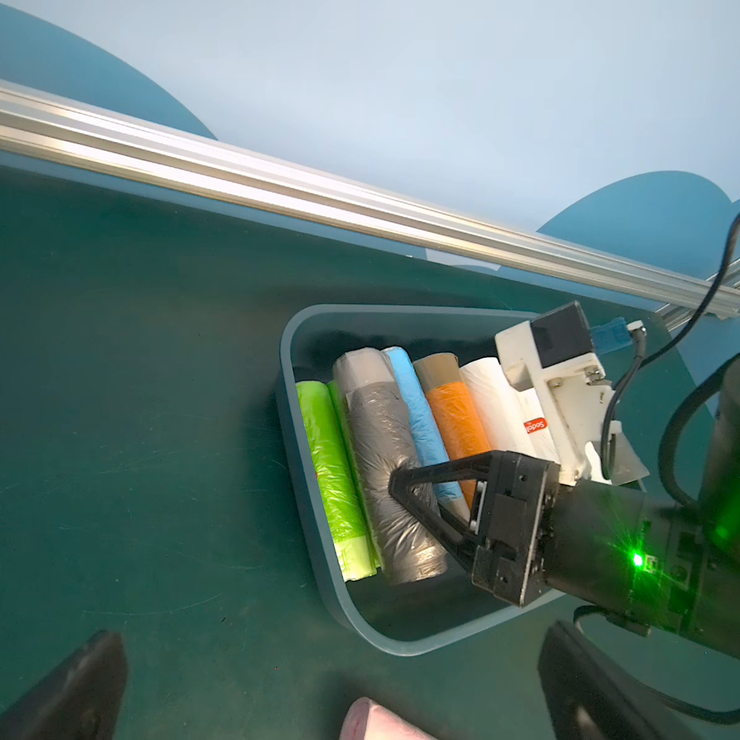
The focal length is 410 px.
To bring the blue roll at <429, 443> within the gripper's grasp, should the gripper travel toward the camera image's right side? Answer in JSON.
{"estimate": "yes"}
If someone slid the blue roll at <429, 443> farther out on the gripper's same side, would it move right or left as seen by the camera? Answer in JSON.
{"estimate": "right"}
